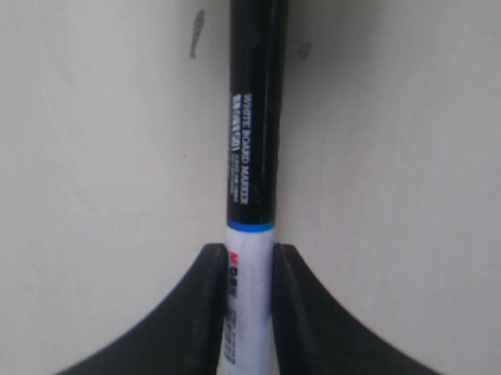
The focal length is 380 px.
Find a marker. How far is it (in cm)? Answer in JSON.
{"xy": [252, 156], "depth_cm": 9.5}
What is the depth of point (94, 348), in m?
0.17
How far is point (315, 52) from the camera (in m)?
0.11
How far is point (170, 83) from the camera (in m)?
0.12
